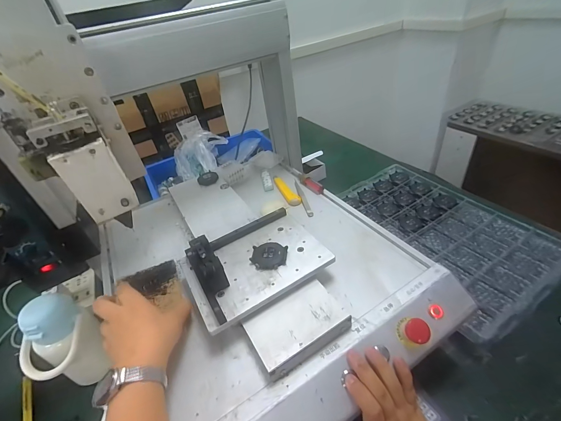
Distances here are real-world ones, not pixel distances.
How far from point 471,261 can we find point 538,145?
692mm

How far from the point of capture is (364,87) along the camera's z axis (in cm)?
144.6

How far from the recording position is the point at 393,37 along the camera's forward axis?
49.90 inches

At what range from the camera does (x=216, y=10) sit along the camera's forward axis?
48.9 cm

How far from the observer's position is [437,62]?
1167mm

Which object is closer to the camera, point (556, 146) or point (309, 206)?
point (309, 206)

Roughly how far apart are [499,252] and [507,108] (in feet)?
2.907

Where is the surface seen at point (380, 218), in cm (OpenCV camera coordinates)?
(24.7, 1.9, 69.4)

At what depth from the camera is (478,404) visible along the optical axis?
1.342 feet

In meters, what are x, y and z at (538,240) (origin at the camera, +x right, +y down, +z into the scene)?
(0.501, 0.059, 0.550)

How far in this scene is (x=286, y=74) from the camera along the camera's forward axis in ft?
1.897

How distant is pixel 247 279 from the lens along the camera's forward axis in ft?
1.308

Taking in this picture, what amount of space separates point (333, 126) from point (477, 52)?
74.0 cm

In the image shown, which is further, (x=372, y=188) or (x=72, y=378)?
(x=372, y=188)

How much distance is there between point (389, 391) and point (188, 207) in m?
0.463

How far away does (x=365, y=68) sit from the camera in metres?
1.402

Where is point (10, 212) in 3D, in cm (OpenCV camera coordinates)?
(-40.8, 0.3, 42.7)

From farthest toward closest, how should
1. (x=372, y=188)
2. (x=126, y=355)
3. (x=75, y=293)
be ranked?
(x=372, y=188) → (x=75, y=293) → (x=126, y=355)

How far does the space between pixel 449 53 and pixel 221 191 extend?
3.645 ft

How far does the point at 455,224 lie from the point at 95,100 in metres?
0.708

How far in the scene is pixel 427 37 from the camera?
117.3 centimetres

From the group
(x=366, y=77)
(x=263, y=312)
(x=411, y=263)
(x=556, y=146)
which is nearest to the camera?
(x=263, y=312)

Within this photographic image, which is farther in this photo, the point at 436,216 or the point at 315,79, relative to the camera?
the point at 315,79
